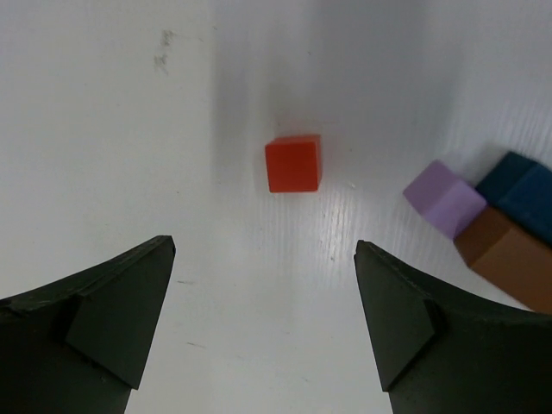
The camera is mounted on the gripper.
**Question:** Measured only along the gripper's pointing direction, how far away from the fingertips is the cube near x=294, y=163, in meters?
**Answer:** 0.064 meters.

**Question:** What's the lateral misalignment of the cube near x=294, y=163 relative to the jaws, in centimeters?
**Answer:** Right: 1.6 centimeters.

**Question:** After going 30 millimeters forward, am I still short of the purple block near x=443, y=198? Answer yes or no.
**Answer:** Yes.

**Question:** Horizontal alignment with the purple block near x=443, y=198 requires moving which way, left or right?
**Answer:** Right.

